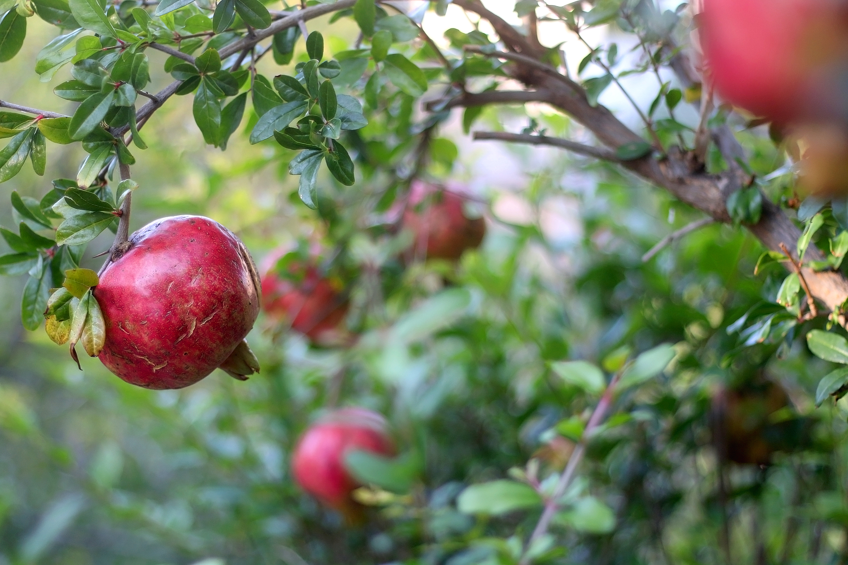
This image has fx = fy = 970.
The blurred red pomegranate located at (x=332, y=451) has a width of 8.6 centimeters.
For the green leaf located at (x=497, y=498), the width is 2.2 centimeters.
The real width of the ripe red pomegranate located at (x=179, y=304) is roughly 8.0 centimeters.
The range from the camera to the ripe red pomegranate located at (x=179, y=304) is 42.7 centimeters.
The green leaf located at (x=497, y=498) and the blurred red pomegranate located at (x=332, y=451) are 23.0 centimeters apart.
